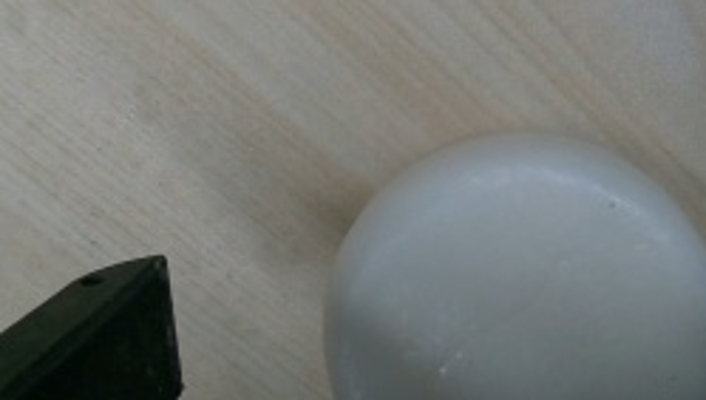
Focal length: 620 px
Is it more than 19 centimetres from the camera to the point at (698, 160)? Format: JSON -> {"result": false}
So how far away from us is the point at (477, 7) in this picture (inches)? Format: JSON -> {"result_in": 4.7}
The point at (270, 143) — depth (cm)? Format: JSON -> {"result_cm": 12.7}
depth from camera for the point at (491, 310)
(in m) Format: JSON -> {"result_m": 0.092}
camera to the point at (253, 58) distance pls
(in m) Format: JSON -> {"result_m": 0.125}
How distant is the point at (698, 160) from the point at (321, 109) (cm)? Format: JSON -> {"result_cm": 7.6}
